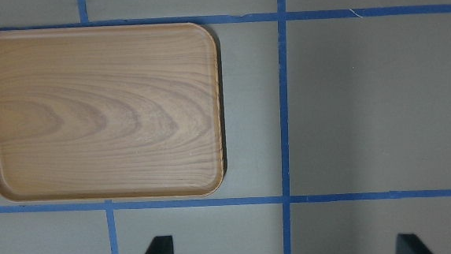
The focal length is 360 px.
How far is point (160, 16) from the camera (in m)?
0.448
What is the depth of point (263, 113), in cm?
47.2
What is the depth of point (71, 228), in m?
0.507
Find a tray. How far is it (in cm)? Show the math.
Position in the image: (111, 109)
Opposite edges: (107, 27), (112, 197)
Apparent size = sqrt((112 - 107)^2 + (197 - 27)^2) = 170 px
Physical size ≈ 22.5 cm
Depth = focal length * physical size / apparent size = 360 * 22.5 / 170 = 47.6 cm
